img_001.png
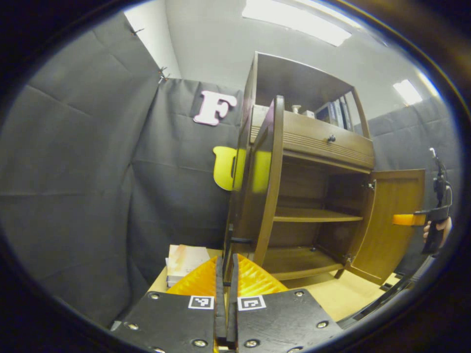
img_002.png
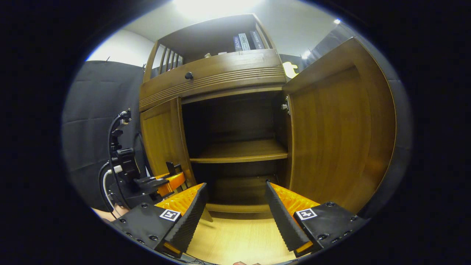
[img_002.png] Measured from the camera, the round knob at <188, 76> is 29.7 cm away.
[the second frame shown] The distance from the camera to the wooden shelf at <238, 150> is 44.0 cm.
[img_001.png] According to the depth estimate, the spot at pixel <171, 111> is 97.0 cm from the camera.
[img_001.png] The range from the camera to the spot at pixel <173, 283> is 38.8 cm.
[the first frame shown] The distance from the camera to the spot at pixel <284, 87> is 78.0 cm.
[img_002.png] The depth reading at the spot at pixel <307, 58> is 85.9 cm.
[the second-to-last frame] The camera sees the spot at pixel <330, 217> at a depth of 51.5 cm.
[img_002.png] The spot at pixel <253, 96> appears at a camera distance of 38.1 cm.
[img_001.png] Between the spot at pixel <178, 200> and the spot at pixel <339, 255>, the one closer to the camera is the spot at pixel <339, 255>.
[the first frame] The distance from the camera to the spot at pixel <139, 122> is 79.8 cm.
